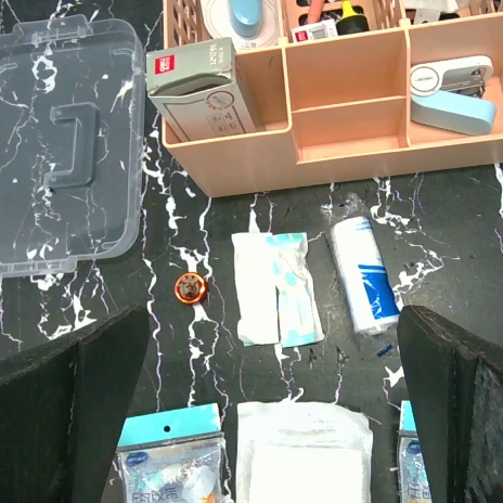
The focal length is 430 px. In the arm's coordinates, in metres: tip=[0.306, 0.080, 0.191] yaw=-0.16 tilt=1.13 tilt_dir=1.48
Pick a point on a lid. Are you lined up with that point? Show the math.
Lid: pixel (46, 149)
Spot straight below the gripper: (315, 344)
Gap right in the image ≈ -0.242 m
Gap up in the image ≈ 0.178 m
Image right, in the arm's axes = (cos(yaw), sin(yaw)) = (cos(-0.16), sin(-0.16)) = (0.987, -0.159)
Image up, in the arm's axes = (-sin(yaw), cos(yaw)) = (0.159, 0.987)
Move = gap right × image right + gap up × image up = -0.242 × (0.987, -0.159) + 0.178 × (0.159, 0.987) = (-0.211, 0.214) m
Goal = tip + move = (0.306, 0.080) + (-0.211, 0.214) = (0.095, 0.294) m
Distance to move = √((-0.211)² + 0.214²) = 0.301 m
Lined up (within 0.02 m)? 0.301 ≥ 0.02, so no
